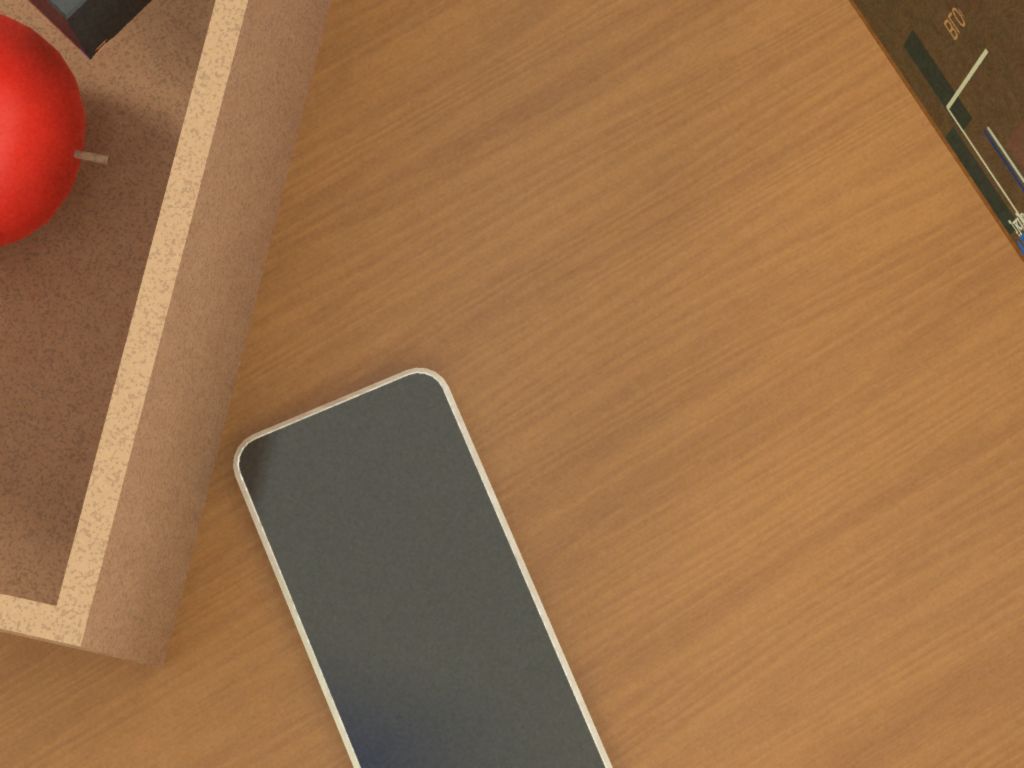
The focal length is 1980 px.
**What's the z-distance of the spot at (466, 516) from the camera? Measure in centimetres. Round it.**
60

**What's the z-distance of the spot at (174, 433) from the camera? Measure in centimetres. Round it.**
54

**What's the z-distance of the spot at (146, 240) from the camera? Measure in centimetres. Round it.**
62

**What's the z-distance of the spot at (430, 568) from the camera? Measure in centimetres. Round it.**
60

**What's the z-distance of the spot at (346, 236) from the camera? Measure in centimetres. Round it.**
63

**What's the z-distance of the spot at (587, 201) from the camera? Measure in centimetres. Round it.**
63

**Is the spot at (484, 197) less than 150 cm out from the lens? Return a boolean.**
true

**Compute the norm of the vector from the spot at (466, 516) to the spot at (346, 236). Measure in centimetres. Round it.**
10

